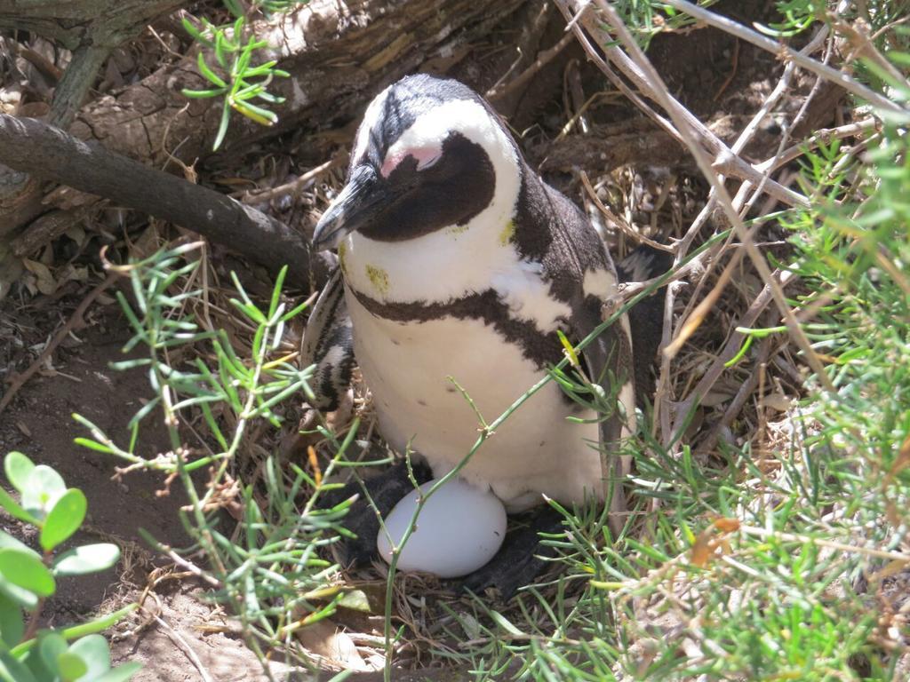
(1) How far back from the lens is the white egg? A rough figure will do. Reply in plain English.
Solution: I'd say 93 cm.
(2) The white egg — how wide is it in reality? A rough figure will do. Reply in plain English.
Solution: Somewhere near 6 cm.
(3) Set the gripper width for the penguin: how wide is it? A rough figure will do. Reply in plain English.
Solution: It's about 17 cm across.
